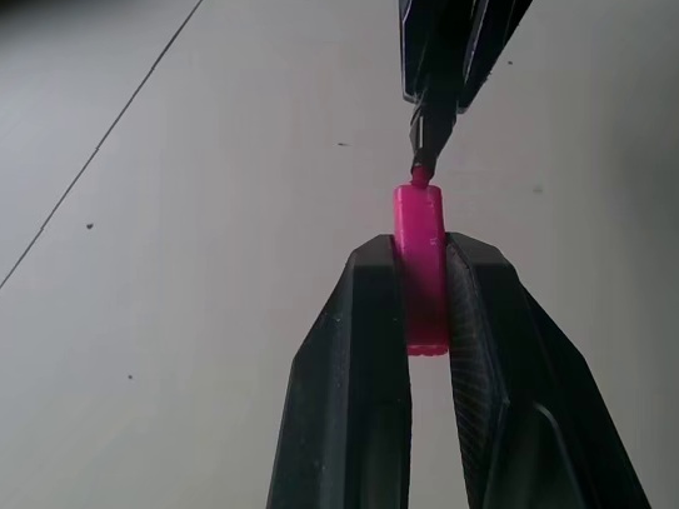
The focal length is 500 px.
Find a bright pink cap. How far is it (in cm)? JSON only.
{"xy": [418, 203], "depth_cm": 9.9}
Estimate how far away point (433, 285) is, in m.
0.091
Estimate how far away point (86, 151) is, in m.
0.234
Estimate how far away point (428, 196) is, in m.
0.100
